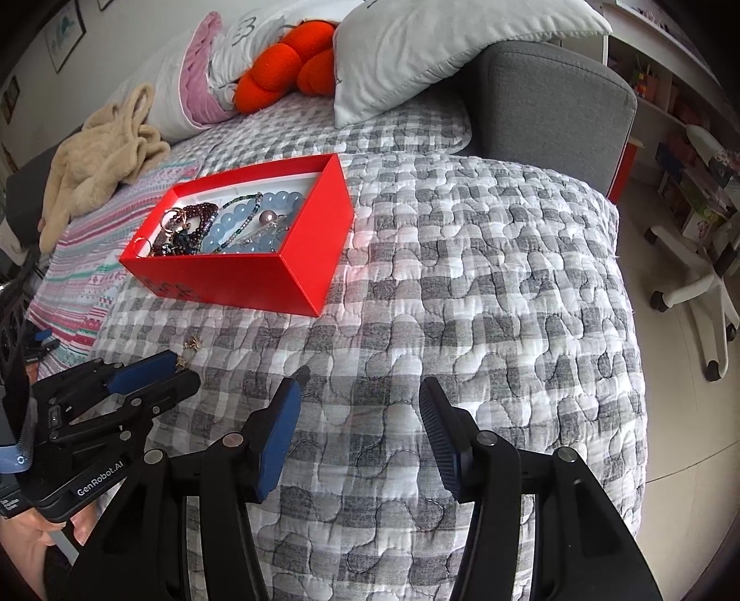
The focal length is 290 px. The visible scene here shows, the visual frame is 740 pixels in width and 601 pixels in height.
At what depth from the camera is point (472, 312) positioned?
15.4cm

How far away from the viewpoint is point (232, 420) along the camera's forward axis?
14.5 centimetres

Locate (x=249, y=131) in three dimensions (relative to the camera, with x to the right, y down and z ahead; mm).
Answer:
(-225, -366, 456)

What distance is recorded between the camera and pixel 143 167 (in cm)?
56.4

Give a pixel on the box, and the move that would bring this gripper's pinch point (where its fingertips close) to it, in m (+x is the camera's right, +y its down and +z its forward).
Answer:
(258,272), offset (-0.055, -0.057, 0.011)

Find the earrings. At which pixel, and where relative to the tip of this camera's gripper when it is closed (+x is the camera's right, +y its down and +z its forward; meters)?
(193,344), offset (-0.124, -0.013, 0.052)

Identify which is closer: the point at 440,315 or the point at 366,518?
the point at 366,518

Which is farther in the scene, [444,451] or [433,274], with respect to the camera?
[433,274]

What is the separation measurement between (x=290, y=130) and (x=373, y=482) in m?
0.498

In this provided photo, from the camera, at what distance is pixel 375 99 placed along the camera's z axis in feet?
0.996

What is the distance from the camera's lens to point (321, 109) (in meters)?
0.438

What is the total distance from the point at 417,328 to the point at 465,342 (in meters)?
0.028

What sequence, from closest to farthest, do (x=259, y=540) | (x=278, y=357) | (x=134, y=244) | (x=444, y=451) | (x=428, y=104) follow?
(x=444, y=451) < (x=259, y=540) < (x=278, y=357) < (x=134, y=244) < (x=428, y=104)

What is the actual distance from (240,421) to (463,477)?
0.126 meters

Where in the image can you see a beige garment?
(97, 157)

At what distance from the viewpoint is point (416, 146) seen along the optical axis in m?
0.300

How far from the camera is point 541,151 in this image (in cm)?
23.6

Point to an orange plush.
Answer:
(286, 70)

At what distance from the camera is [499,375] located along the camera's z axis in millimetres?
132

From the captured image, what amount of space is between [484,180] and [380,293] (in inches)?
5.72

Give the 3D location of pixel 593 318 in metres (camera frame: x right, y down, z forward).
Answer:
(0.145, 0.004, 0.135)

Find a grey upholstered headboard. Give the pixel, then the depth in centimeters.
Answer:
(554, 105), 18.3 centimeters
